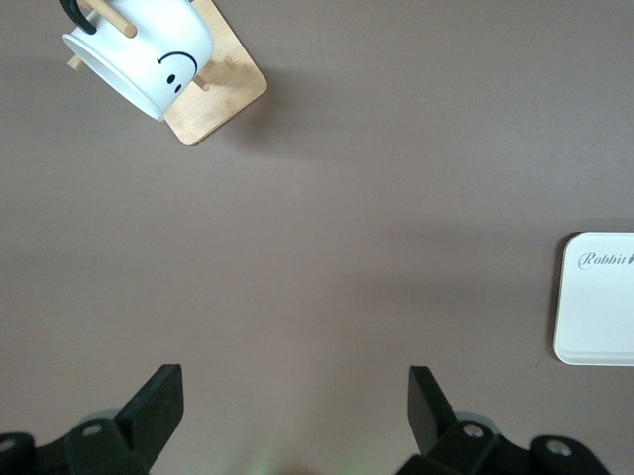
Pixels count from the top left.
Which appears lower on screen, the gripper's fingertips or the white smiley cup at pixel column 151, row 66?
The gripper's fingertips are lower in the image.
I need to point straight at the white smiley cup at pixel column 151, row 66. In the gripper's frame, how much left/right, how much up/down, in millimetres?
It's 127 millimetres to the left and 190 millimetres up in the gripper's frame.
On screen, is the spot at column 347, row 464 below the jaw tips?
Yes.
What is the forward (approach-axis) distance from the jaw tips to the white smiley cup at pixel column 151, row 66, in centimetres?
It's 16.0 centimetres.
